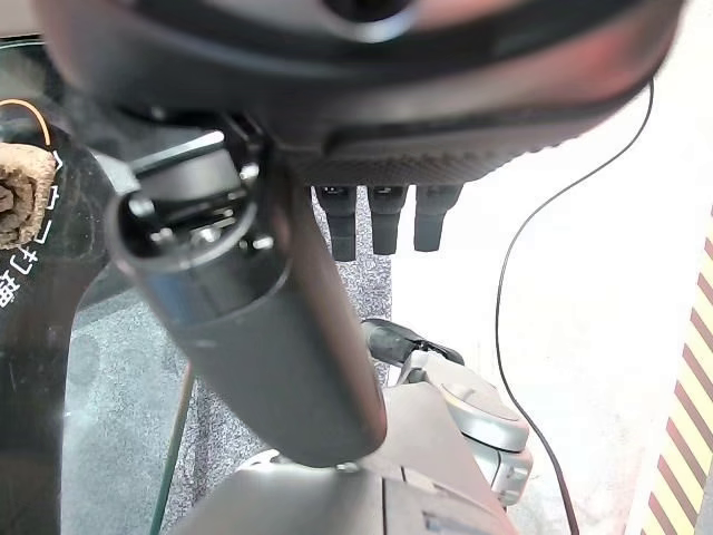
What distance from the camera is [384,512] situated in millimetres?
104

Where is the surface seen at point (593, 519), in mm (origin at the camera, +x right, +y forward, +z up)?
(406, 565, -414)

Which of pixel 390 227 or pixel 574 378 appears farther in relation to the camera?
pixel 574 378

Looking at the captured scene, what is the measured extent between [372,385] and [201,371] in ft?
0.146

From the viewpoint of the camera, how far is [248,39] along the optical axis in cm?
4.0

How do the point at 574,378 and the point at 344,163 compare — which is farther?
the point at 574,378

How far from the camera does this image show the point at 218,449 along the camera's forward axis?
2.159 ft

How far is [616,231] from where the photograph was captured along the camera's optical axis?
0.596 meters

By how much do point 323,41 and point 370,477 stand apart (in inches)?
4.98

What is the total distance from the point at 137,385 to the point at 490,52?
34.14 inches

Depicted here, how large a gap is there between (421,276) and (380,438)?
543mm

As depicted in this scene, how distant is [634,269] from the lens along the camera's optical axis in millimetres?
590

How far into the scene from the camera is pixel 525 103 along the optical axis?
4.8cm

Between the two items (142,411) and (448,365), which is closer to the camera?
(448,365)

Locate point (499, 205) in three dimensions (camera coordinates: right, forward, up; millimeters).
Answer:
(268, 622, 136)

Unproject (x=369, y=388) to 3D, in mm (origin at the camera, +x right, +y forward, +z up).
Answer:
(3, 87, -29)

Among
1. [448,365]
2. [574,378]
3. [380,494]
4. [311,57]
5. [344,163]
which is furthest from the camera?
[574,378]

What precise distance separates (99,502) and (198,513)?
0.870 meters

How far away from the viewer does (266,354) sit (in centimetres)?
6.1

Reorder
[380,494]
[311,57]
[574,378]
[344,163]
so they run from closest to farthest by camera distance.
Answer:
[311,57], [344,163], [380,494], [574,378]

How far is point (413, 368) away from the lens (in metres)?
0.402

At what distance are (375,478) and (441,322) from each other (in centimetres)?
51.5

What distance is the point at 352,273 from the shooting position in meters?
0.640
